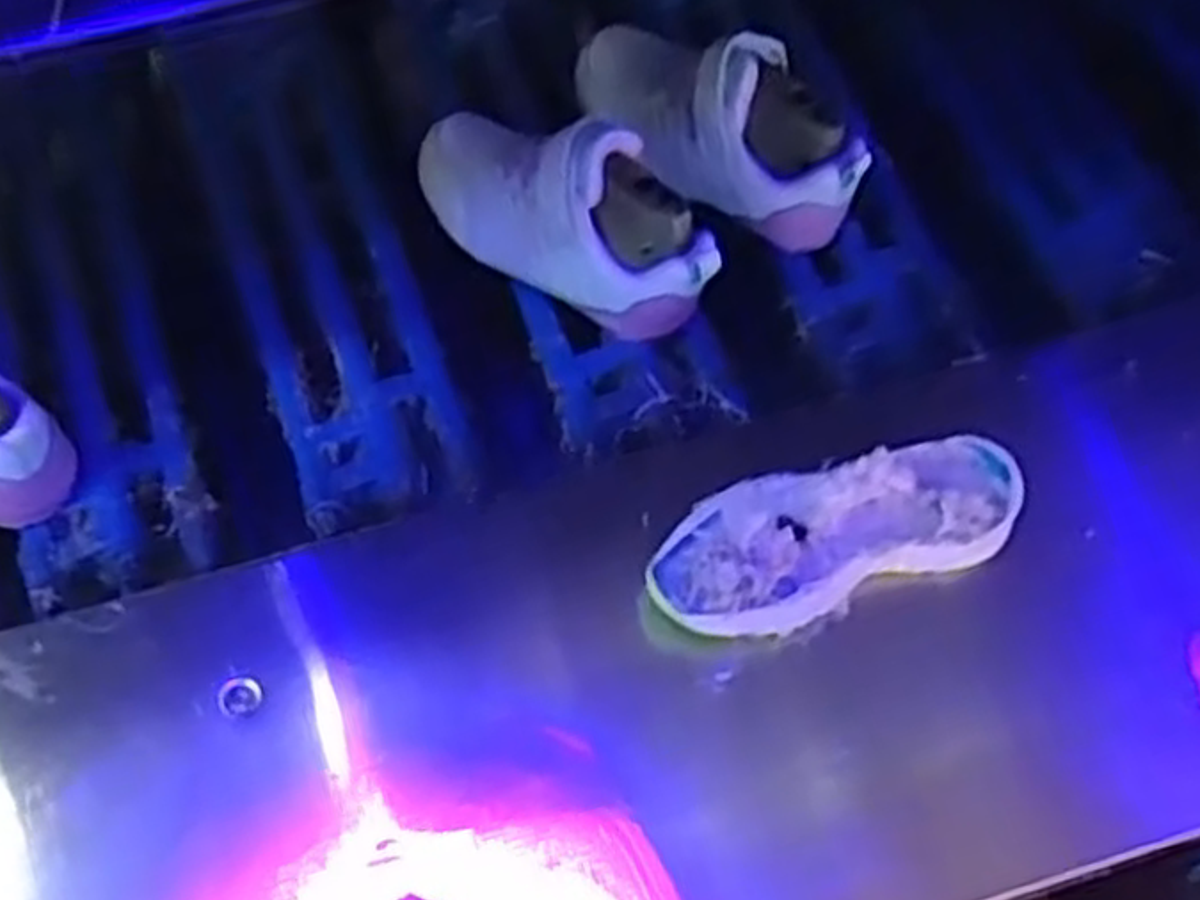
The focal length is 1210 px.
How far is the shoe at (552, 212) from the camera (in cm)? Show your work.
Opposite edges: (430, 130), (710, 281)
Physical size across the view ≈ 16.9 cm
Size in the image = sqrt((710 - 430)^2 + (281 - 130)^2) = 318 px
Depth = focal length * physical size / size in the image = 1210 * 16.9 / 318 = 64.3 cm
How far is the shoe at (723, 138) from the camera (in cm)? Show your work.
Opposite edges: (587, 42), (860, 187)
Physical size across the view ≈ 17.0 cm
Size in the image = sqrt((860 - 587)^2 + (187 - 42)^2) = 309 px
Depth = focal length * physical size / size in the image = 1210 * 17.0 / 309 = 66.6 cm
